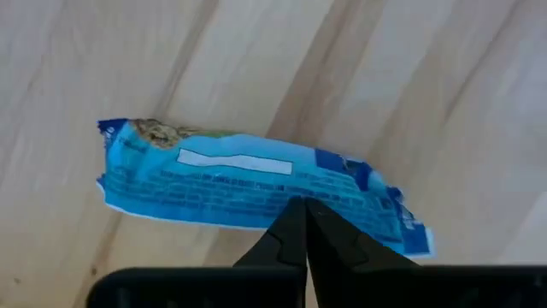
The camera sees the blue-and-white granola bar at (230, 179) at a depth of 11 cm.
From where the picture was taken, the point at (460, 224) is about 15 cm away.
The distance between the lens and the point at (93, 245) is 14 cm.
